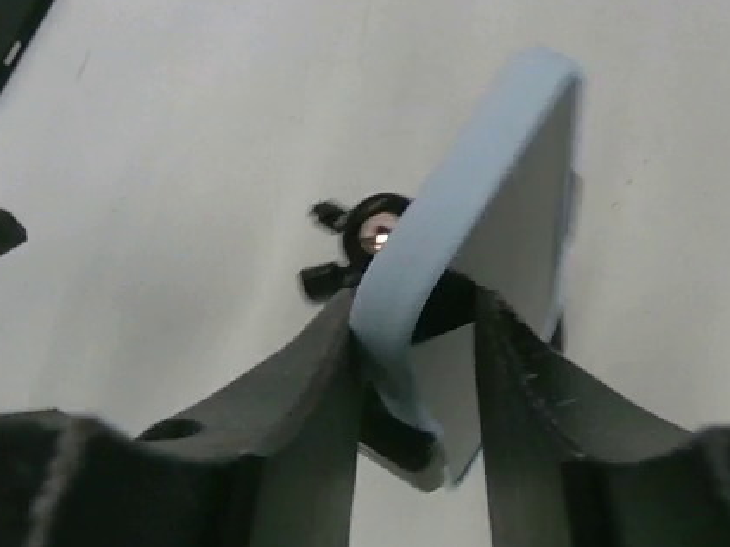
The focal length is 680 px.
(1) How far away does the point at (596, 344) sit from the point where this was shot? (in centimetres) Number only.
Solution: 34.0
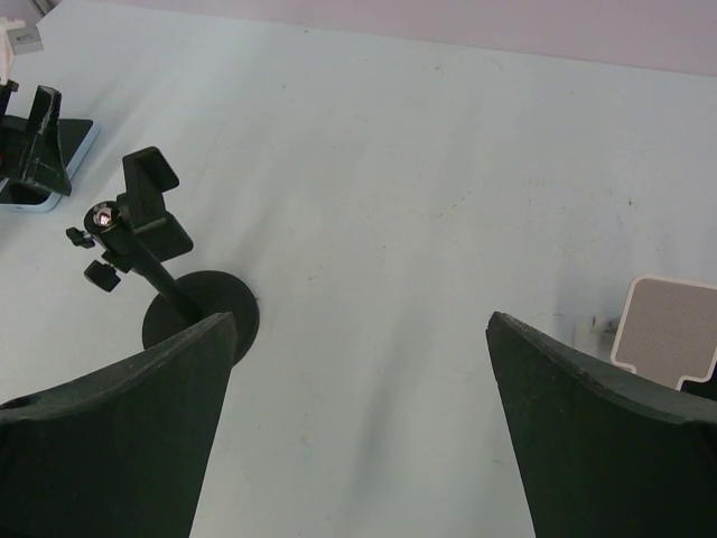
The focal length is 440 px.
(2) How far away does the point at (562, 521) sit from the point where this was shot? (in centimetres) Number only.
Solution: 9.5
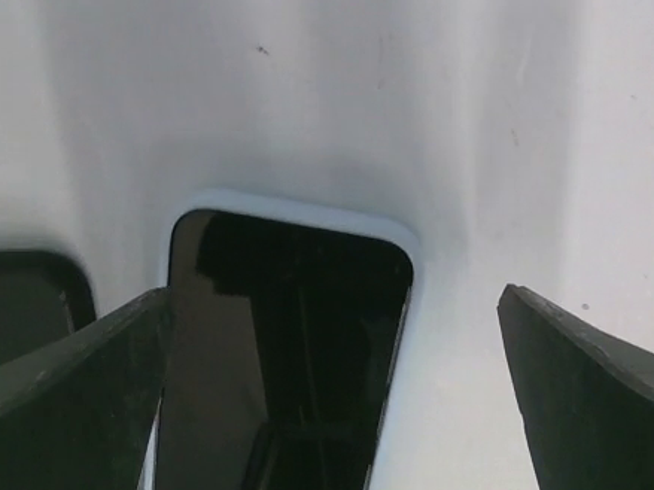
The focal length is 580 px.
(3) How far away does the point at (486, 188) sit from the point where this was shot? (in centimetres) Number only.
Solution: 16.3
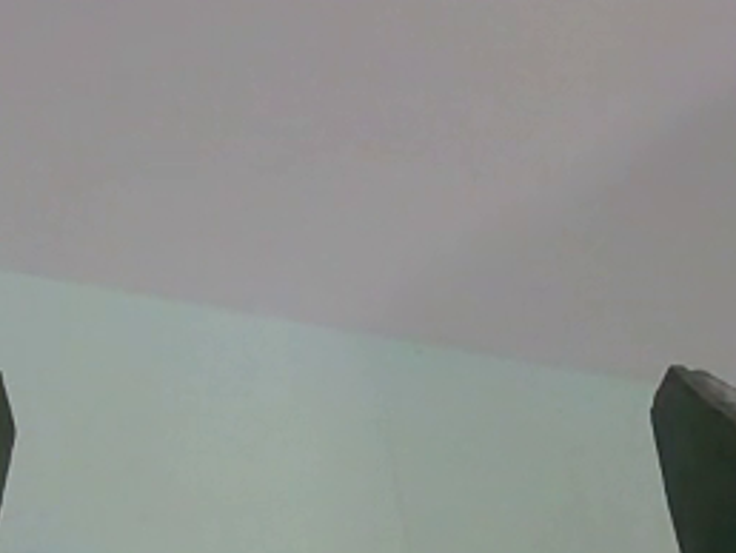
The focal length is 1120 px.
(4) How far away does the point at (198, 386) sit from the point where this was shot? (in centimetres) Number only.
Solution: 80.9
